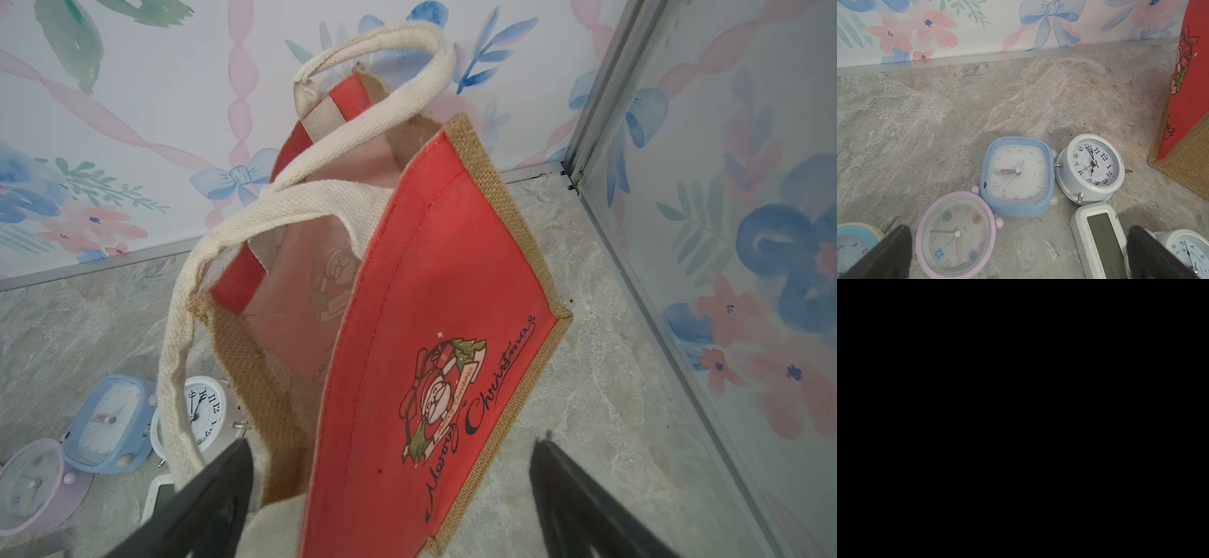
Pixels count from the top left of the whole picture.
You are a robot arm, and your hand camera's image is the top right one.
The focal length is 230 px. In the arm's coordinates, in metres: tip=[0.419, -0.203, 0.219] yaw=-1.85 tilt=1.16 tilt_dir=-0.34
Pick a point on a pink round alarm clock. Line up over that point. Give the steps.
Pink round alarm clock: at (955, 238)
Spot straight below the gripper: (1000, 278)
Error right in the image ≈ -0.052 m
Error up in the image ≈ 0.031 m
Image right, in the arm's axes = (cos(yaw), sin(yaw)) = (cos(-1.85), sin(-1.85)) = (-0.276, -0.961)
Image up, in the arm's axes = (-sin(yaw), cos(yaw)) = (0.961, -0.276)
Move = error right × image right + error up × image up = -0.052 × (-0.276, -0.961) + 0.031 × (0.961, -0.276) = (0.044, 0.041) m
New position = tip + move = (0.419, -0.203) + (0.044, 0.041) = (0.463, -0.162) m
Distance to move = √(0.044² + 0.041²) = 0.060 m
Already lined up (within 0.02 m)? 0.060 ≥ 0.02, so no
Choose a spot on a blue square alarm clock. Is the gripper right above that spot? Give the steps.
Blue square alarm clock: at (1018, 177)
Spot straight below the gripper: (1000, 278)
Error right in the image ≈ 0.015 m
Error up in the image ≈ 0.094 m
Image right, in the arm's axes = (cos(yaw), sin(yaw)) = (cos(-1.85), sin(-1.85)) = (-0.276, -0.961)
Image up, in the arm's axes = (-sin(yaw), cos(yaw)) = (0.961, -0.276)
Move = error right × image right + error up × image up = 0.015 × (-0.276, -0.961) + 0.094 × (0.961, -0.276) = (0.086, -0.040) m
New position = tip + move = (0.419, -0.203) + (0.086, -0.040) = (0.505, -0.243) m
Distance to move = √(0.086² + (-0.040)²) = 0.095 m
Lined up (within 0.02 m)? 0.095 ≥ 0.02, so no
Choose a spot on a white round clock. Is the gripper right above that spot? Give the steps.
White round clock: at (1090, 168)
Spot straight below the gripper: (1000, 278)
Error right in the image ≈ 0.112 m
Error up in the image ≈ 0.111 m
Image right, in the arm's axes = (cos(yaw), sin(yaw)) = (cos(-1.85), sin(-1.85)) = (-0.276, -0.961)
Image up, in the arm's axes = (-sin(yaw), cos(yaw)) = (0.961, -0.276)
Move = error right × image right + error up × image up = 0.112 × (-0.276, -0.961) + 0.111 × (0.961, -0.276) = (0.076, -0.138) m
New position = tip + move = (0.419, -0.203) + (0.076, -0.138) = (0.495, -0.341) m
Distance to move = √(0.076² + (-0.138)²) = 0.158 m
Lined up (within 0.02 m)? 0.158 ≥ 0.02, so no
